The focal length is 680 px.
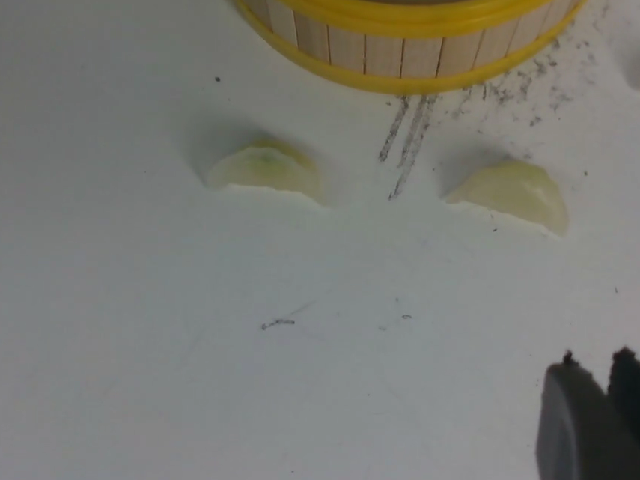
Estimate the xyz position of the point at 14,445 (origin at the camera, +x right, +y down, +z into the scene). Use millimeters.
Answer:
(-147, 99, 328)

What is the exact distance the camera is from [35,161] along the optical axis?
14.61 inches

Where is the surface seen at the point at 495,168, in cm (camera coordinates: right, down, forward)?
(8.4, -3.4, 32.7)

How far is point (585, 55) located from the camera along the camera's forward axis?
36.0 cm

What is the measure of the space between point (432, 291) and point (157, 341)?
138 millimetres

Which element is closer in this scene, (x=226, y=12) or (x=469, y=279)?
(x=469, y=279)

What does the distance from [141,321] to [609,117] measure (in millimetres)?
260

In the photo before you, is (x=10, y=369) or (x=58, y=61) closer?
(x=10, y=369)

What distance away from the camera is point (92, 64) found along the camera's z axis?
1.265 ft

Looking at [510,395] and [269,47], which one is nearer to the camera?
[510,395]

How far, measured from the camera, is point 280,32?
0.35 meters

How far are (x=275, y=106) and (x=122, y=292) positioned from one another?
12.6 centimetres

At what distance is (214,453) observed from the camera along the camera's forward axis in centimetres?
31.9

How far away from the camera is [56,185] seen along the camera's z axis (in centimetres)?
36.6

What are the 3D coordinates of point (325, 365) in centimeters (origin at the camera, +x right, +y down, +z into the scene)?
(0.3, 6.0, 32.6)

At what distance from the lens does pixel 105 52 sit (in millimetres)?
387

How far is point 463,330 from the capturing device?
0.33 m

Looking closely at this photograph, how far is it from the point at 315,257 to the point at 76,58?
18.0 centimetres

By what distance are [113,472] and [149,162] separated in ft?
0.52

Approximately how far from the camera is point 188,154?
36.4 cm

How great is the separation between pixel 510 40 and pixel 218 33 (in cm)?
16.0
